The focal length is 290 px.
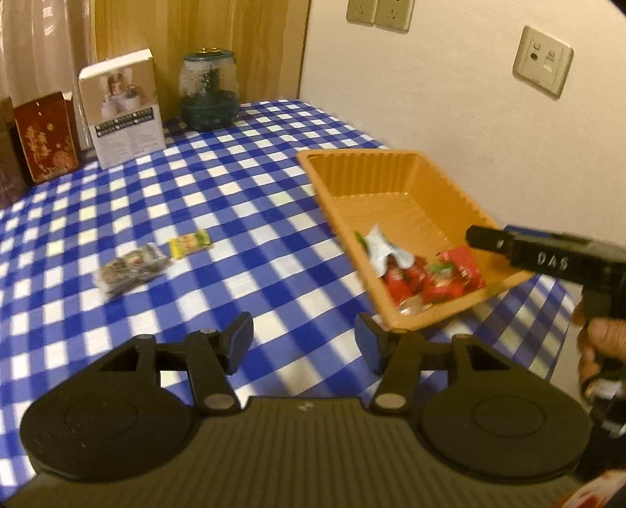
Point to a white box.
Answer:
(123, 104)

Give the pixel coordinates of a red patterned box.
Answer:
(47, 135)

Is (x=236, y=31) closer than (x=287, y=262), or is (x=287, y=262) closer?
(x=287, y=262)

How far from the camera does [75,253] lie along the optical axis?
0.953ft

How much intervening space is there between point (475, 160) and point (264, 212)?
359 mm

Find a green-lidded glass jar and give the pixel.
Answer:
(209,90)

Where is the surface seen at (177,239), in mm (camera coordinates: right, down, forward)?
(-149, -9, 320)

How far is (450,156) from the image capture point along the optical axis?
45.6 cm

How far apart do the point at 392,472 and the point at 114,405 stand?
0.06 meters

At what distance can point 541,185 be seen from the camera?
33.1 centimetres

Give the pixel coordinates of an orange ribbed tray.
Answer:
(426, 176)

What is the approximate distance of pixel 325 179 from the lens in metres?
0.40

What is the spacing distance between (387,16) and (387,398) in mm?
615

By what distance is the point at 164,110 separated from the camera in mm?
546

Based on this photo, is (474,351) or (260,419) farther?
(474,351)

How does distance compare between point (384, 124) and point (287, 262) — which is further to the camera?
point (384, 124)

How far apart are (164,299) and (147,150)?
33.1cm

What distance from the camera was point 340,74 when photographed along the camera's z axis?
59.0 centimetres

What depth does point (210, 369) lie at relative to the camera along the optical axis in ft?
0.25

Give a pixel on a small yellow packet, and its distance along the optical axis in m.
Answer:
[190,243], 0.313 m

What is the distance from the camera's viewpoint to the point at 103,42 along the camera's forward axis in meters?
0.36

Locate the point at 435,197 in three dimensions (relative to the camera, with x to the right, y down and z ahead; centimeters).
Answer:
(19.3, -7.3, 39.6)

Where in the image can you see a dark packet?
(131, 267)
